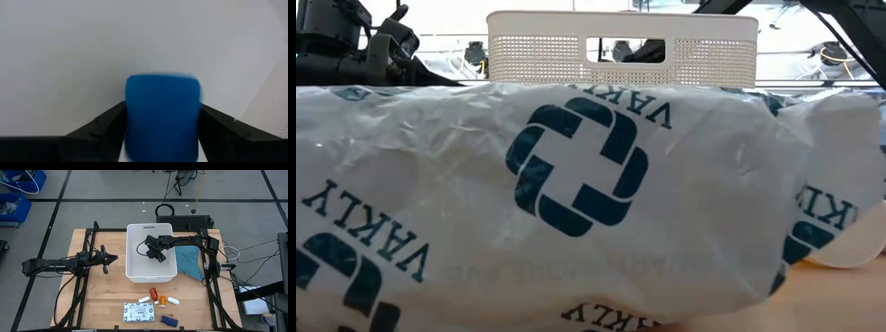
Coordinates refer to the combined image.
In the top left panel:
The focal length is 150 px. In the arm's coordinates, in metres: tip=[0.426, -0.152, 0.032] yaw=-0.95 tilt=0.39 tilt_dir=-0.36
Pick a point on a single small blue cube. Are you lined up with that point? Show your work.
Single small blue cube: at (162, 116)
Going straight down, the gripper lands at: (158, 106)
Offset right in the image ~ -0.009 m (as if seen from straight overhead; perspective puts the point's pixel right of the landing spot)
Offset up in the image ~ 0.003 m
Image right, in the arm's axes = (cos(yaw), sin(yaw)) = (cos(-0.95), sin(-0.95)) = (0.582, -0.813)
Image up, in the arm's axes = (-sin(yaw), cos(yaw)) = (0.813, 0.582)
Move = offset right * image right + offset up * image up = -0.009 * (0.582, -0.813) + 0.003 * (0.813, 0.582) = (-0.003, 0.009) m
New position = tip + move = (0.426, -0.152) + (-0.003, 0.009) = (0.423, -0.143) m
Distance to move = sqrt((-0.003)**2 + 0.009**2) = 0.009 m
Lined up (within 0.02 m)? 0.009 < 0.02, so yes
